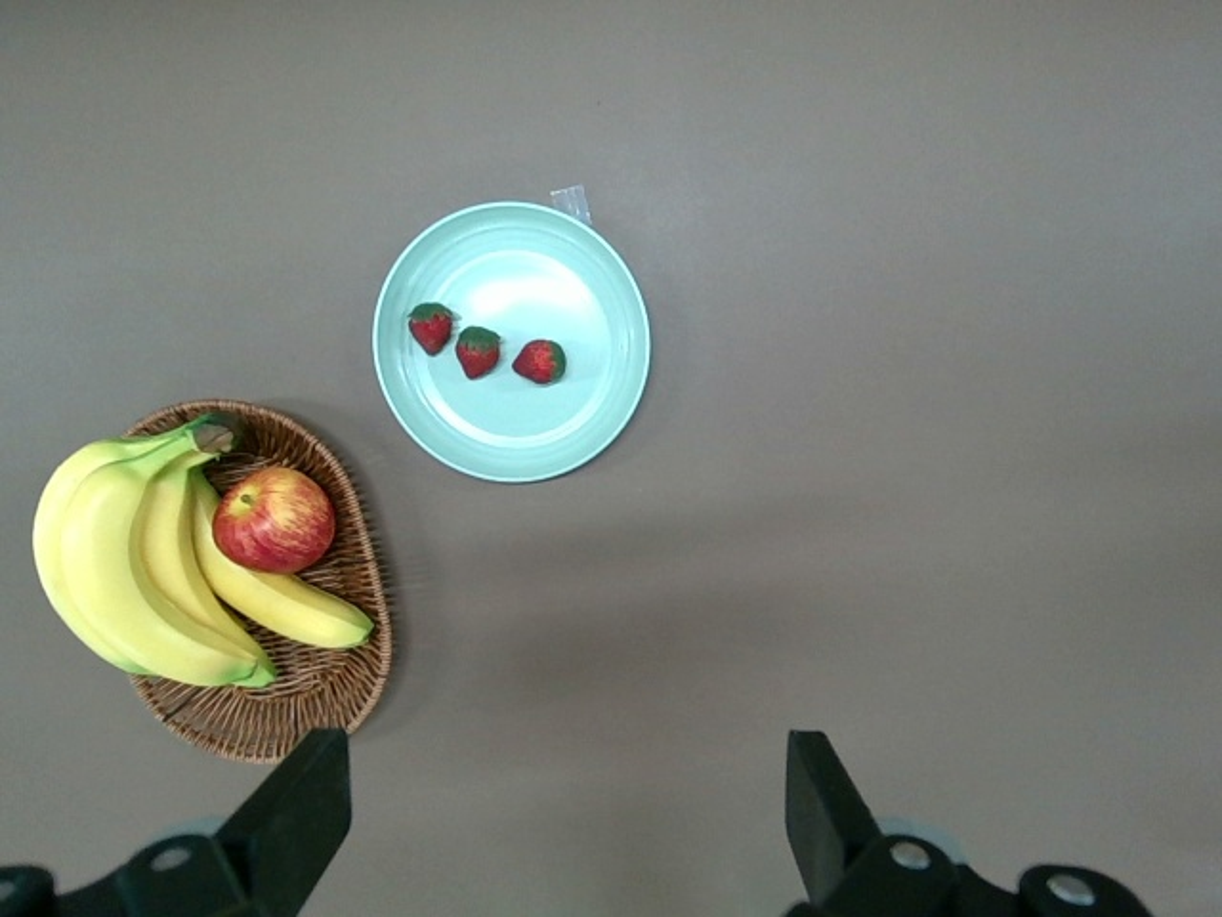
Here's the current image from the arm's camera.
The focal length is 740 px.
If each object's y is its pixel distance from the top edge of the image, which is farther from zero, the red-yellow apple near (273, 524) or the strawberry near (541, 362)?
the red-yellow apple
If the arm on the image's right takes whichever of the two is further right, which does it take, the strawberry near (541, 362) or the red-yellow apple near (273, 524)?
the strawberry
Suppose I mirror this picture across its vertical axis. Would the red-yellow apple near (273, 524) then appear on the left or right?
right
Compared with the plate near (524, 272), is the red-yellow apple near (273, 524) the object that calls for a wider grip from the robot hand?
no
